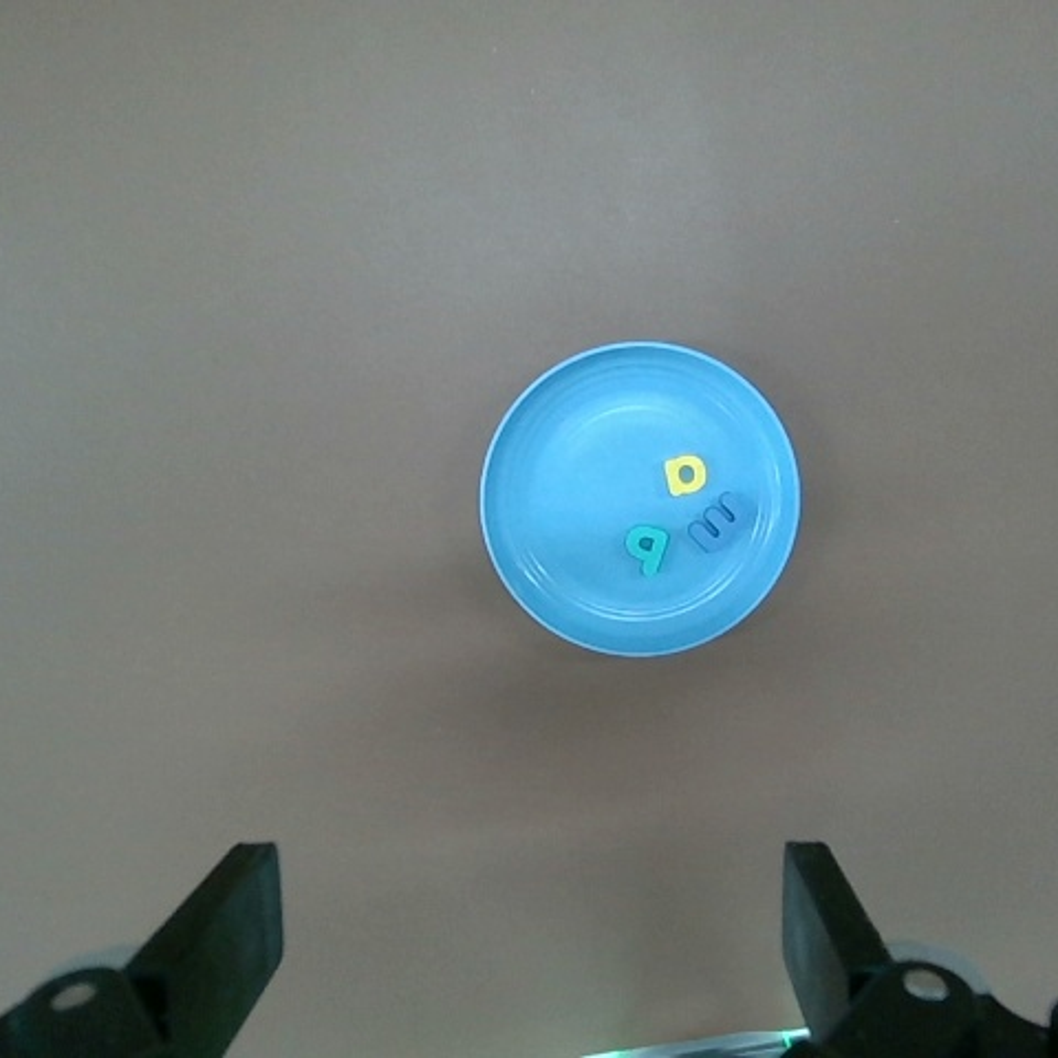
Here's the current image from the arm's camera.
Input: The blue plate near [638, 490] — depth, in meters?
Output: 0.541 meters
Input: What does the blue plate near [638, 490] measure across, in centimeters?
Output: 19.5 centimeters
